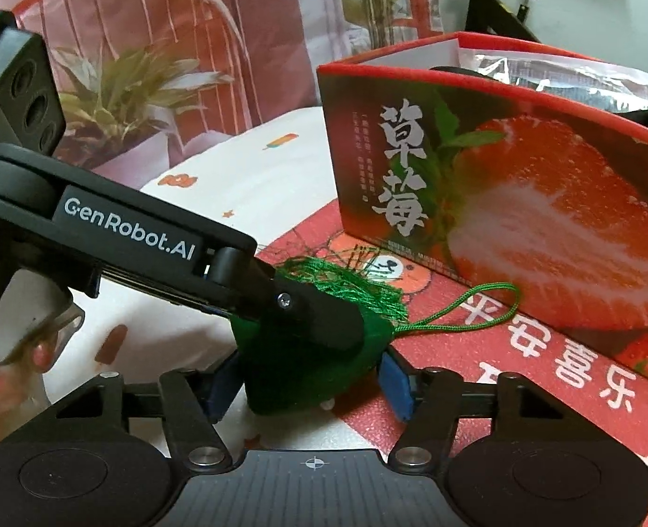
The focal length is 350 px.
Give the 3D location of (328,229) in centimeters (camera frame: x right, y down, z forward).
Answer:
(0.4, -2.6, 27.4)

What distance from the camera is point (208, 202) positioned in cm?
33.8

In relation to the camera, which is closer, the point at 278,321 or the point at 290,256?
the point at 278,321

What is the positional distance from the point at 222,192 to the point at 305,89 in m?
0.275

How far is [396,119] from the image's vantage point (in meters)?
0.171

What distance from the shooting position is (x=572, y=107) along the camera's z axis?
10.4 cm

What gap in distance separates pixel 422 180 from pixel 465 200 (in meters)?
0.027

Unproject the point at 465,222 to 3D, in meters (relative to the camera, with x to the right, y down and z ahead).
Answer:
(0.077, -0.022, 0.180)

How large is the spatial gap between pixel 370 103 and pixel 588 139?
0.374 ft

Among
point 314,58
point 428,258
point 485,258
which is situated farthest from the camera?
point 314,58

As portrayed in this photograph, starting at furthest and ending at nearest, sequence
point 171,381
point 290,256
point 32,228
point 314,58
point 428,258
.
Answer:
point 314,58 > point 290,256 > point 428,258 > point 171,381 > point 32,228

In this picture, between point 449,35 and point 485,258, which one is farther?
point 449,35

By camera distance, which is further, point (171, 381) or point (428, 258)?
point (428, 258)

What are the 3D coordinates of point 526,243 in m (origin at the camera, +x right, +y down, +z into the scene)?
(0.103, -0.011, 0.158)

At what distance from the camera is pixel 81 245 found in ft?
0.206

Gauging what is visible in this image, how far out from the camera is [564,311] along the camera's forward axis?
15.9 cm

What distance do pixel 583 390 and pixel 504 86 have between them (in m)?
0.157

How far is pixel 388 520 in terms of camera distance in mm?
45

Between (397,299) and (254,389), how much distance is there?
10.4 cm

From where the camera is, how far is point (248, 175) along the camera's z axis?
37.0 centimetres

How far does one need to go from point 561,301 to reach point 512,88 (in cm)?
11.3

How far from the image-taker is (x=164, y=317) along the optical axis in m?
0.232

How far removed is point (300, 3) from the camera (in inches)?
16.79
